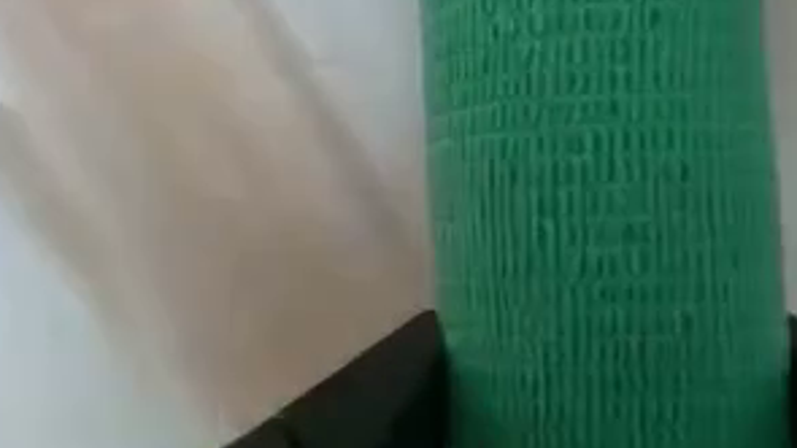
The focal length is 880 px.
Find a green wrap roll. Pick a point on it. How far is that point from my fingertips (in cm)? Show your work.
Where the fingertips would meet: at (604, 344), depth: about 10.9 cm
Green wrap roll: at (603, 190), depth: about 8.2 cm
Forward = object depth - fingertip depth = 8.2 - 10.9 = -2.7 cm
Right of the fingertips: about -0.3 cm
Down from the fingertips: about -1.9 cm
Straight-line distance = sqrt(forward^2 + right^2 + down^2) = sqrt((-2.7)^2 + (-0.3)^2 + (-1.9)^2) = 3.3 cm
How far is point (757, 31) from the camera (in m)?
0.091
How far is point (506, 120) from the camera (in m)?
0.085
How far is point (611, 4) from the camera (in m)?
0.083
